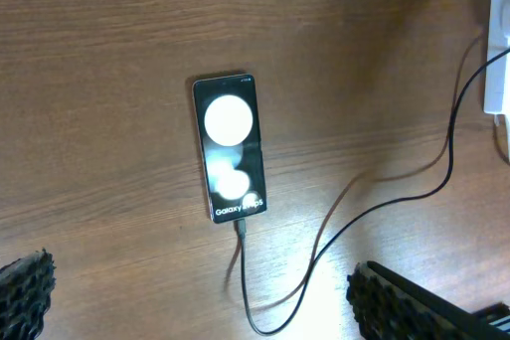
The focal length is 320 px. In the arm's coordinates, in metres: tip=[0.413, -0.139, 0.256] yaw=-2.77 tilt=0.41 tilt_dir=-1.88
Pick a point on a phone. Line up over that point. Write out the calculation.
Phone: at (224, 95)
Where the gripper would land: (142, 158)
Error right in the picture ~ 0.087 m
Error up in the picture ~ 0.068 m
Picture right, in the arm's axes = (cos(yaw), sin(yaw)) = (cos(-2.77), sin(-2.77)) = (-0.932, -0.363)
Picture up, in the arm's axes = (-sin(yaw), cos(yaw)) = (0.363, -0.932)
Move = error right * picture right + error up * picture up = 0.087 * (-0.932, -0.363) + 0.068 * (0.363, -0.932) = (-0.056, -0.095) m
Target = tip + move = (0.413, -0.139) + (-0.056, -0.095) = (0.357, -0.234) m
Distance to move = sqrt((-0.056)**2 + (-0.095)**2) = 0.110 m
Lined up already (within 0.02 m)? 0.110 >= 0.02, so no
